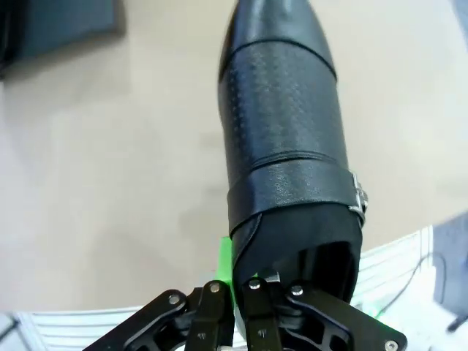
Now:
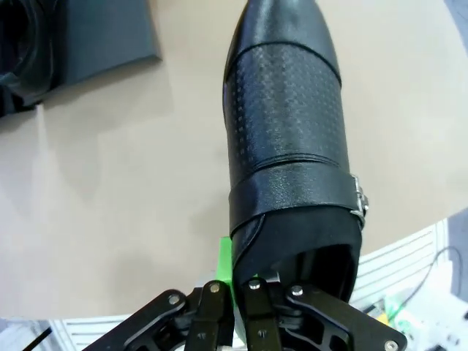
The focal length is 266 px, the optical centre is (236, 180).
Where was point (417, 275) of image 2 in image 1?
[399, 280]
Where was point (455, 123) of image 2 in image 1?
[449, 122]
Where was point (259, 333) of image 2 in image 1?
on the gripper
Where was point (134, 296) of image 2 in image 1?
[88, 293]
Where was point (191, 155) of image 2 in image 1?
[150, 140]
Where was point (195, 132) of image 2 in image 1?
[156, 114]
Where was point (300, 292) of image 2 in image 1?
on the gripper
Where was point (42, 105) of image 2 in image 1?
[3, 82]
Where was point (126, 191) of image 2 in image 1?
[79, 178]
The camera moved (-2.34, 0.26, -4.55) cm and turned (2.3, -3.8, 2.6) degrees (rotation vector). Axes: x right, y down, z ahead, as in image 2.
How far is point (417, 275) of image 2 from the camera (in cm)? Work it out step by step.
Match in image 1: (399, 280)
Lens distortion: too large to triangulate
Depth ~ 53.6 cm
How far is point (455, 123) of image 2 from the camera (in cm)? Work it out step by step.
Match in image 1: (449, 122)
Lens distortion: too large to triangulate
Depth ~ 39.5 cm
